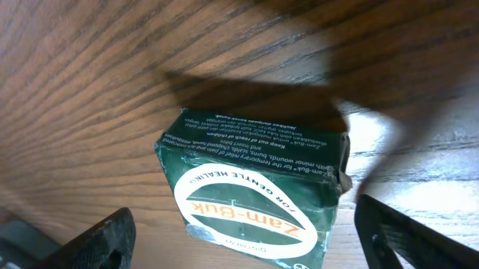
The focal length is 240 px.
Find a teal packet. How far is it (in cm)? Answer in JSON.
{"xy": [258, 180], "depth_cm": 7.3}
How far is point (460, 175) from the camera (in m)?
0.077
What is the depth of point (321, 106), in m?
0.079
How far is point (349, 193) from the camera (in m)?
0.099
